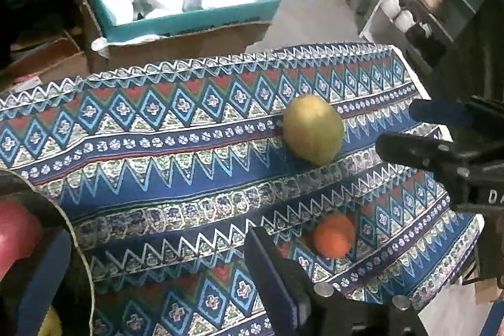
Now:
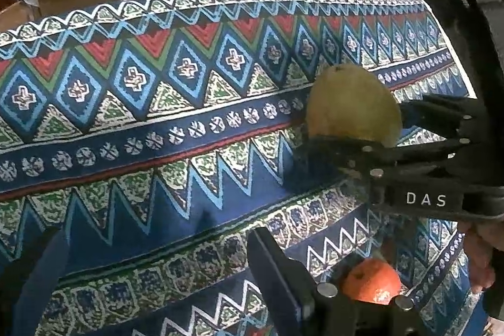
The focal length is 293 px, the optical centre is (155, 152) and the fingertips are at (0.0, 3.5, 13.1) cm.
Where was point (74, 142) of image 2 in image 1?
[151, 134]
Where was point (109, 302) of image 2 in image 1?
[168, 217]
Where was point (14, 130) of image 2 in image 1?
[118, 124]
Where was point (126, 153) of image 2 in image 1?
[179, 142]
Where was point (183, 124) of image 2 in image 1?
[210, 131]
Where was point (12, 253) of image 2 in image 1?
[114, 187]
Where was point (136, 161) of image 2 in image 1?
[184, 147]
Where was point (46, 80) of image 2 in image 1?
[134, 101]
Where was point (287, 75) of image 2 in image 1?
[273, 106]
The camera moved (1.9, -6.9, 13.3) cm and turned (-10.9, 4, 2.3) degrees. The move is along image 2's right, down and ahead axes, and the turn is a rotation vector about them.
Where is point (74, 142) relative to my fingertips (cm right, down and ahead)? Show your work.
Same point in image 1: (151, 134)
Lens distortion: small
Without the rotation = (151, 134) rotated by (10.9, -4, -2.3) degrees = (128, 77)
Disparity in y = 77 − 142 = -65 px
Pixels from centre = 77 − 152 = -75 px
Depth = (focal length × move down − pixels from centre × move ahead) / disparity = (293 × (-6.9) − (-75) × 13.3) / (-65) = (-2021.7 − (-997.5)) / (-65) = -1024.2 / (-65) = 15.8 cm
Right of the camera ≈ -4.5 cm
Down from the camera ≈ -0.5 cm
From the fingertips = (right, down, depth) − fingertips = (-4.5, -0.5, 15.8) − (0.0, 3.5, 13.1) = (-4.5, -4.0, 2.7) cm
Between the fingers? no
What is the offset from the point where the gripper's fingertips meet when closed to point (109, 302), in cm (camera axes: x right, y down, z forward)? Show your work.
Same point in image 1: (168, 217)
Lens distortion: too large to triangulate
Depth by eye ≈ 13.7 cm
Right of the camera ≈ -2.4 cm
Down from the camera ≈ 7.8 cm
From the fingertips = (right, down, depth) − fingertips = (-2.4, 7.8, 13.7) − (0.0, 3.5, 13.1) = (-2.4, 4.3, 0.6) cm
Between the fingers? no
